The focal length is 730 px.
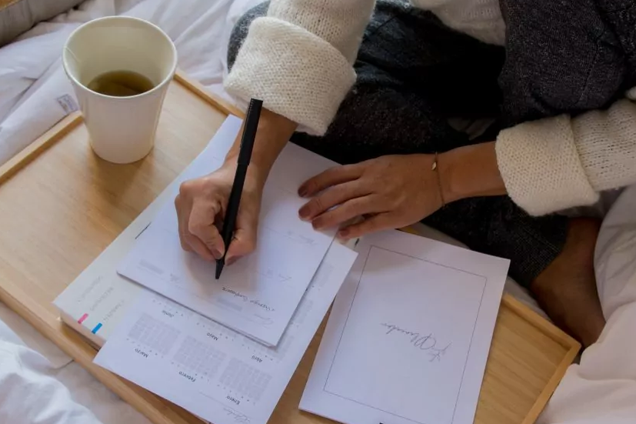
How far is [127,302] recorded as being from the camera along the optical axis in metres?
0.73

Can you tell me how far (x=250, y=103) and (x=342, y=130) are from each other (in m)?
0.17

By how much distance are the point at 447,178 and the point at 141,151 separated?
1.14 feet

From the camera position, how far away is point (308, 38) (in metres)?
0.76

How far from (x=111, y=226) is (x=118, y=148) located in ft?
0.29

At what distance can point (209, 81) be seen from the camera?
38.6 inches

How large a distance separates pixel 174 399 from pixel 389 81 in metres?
0.45

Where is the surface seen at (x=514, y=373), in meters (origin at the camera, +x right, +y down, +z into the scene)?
(0.20, 0.17, 0.75)

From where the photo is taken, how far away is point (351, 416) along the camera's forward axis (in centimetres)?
70

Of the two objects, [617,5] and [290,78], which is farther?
[290,78]

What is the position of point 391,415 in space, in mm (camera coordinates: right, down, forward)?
(71, 199, 707)

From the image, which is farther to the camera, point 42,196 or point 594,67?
point 42,196

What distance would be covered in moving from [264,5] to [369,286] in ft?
1.30

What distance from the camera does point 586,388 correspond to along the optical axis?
71 cm

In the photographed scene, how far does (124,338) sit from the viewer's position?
27.7 inches

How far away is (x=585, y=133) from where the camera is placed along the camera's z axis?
71 centimetres

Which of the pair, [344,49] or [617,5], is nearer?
[617,5]

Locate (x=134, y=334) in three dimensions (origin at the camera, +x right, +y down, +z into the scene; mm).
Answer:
(-176, 117, 707)

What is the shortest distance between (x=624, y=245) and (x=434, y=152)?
0.23 metres

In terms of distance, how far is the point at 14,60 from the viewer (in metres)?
0.92

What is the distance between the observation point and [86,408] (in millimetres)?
712
